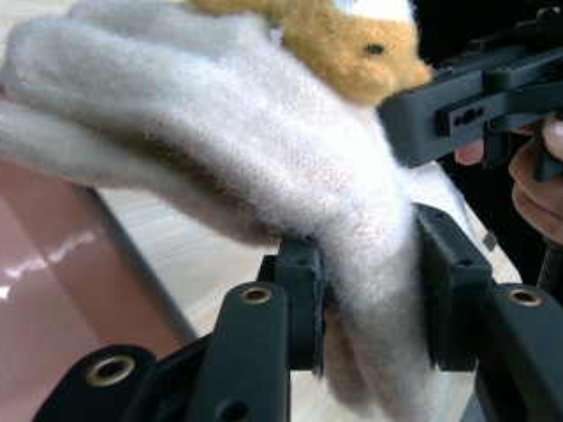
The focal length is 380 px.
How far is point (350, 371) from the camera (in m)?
0.09
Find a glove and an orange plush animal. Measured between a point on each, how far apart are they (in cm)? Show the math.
Glove: pixel (160, 102), depth ≈ 8.1 cm
Orange plush animal: pixel (352, 37), depth ≈ 11.1 cm
Gap in the image plane ≈ 5.1 cm
Depth gap = 11.1 - 8.1 = 3.0 cm
Total distance = √(gap in the image plane² + depth gap²) = √(5.1² + 3.0²) = 5.9 cm
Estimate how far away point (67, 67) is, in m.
0.08
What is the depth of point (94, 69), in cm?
8.2
